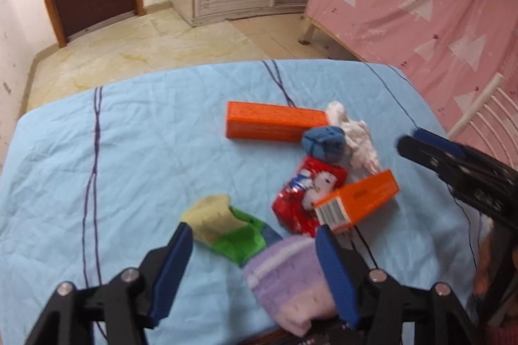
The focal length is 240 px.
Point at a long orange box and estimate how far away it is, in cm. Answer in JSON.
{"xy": [272, 121], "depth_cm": 19.7}
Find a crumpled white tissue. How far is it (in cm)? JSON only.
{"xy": [355, 137], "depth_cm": 20.1}
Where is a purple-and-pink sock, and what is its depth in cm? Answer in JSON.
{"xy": [284, 284], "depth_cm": 12.8}
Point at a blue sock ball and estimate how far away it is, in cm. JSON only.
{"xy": [326, 144], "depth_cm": 17.9}
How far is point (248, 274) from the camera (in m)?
0.146
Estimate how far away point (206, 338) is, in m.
0.129
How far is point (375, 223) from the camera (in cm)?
18.7
